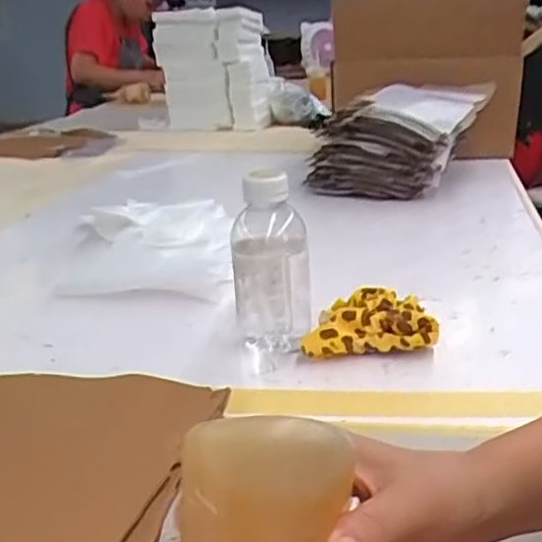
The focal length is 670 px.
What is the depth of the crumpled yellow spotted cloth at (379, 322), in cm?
61.6
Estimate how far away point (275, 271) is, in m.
0.573
